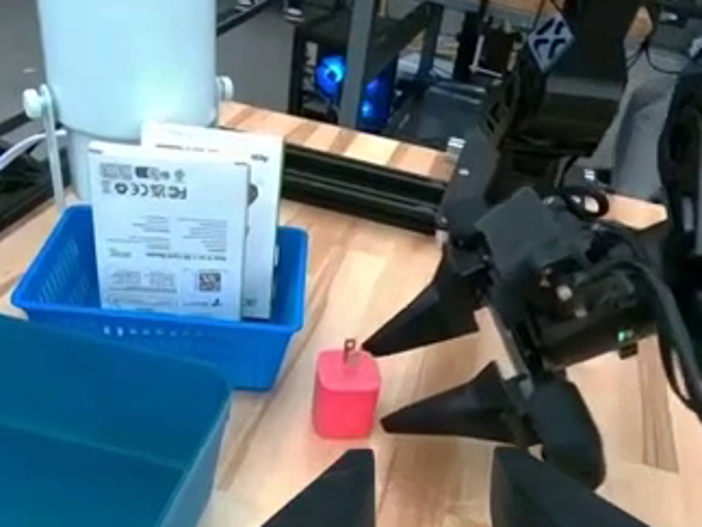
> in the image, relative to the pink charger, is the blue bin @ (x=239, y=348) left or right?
left
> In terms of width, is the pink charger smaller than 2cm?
no
